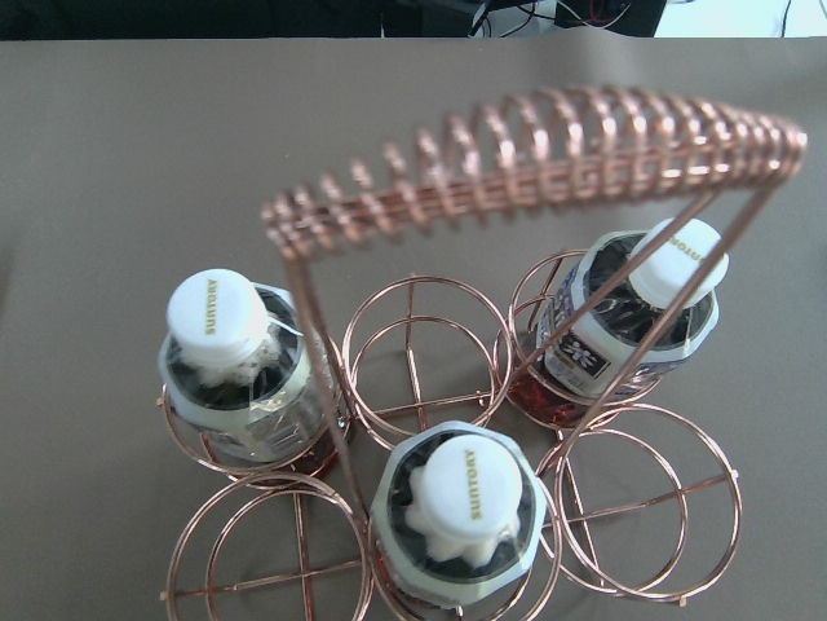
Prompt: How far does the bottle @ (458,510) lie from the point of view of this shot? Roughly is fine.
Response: Close to 7 in.

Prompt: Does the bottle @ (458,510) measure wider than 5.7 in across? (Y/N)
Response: N

